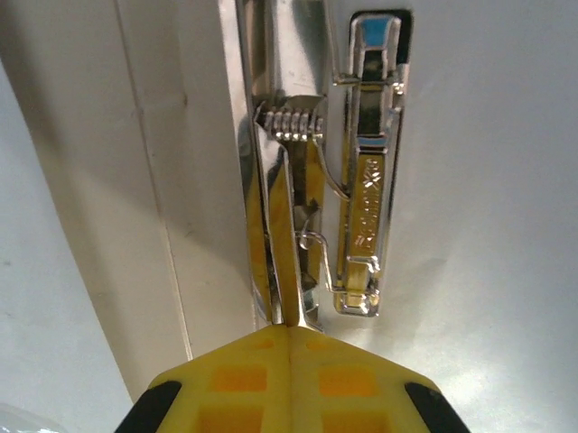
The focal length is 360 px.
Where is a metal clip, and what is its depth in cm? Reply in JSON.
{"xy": [287, 36], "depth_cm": 6.4}
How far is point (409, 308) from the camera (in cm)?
9.3
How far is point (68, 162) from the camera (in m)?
0.077
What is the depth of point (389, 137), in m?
0.069
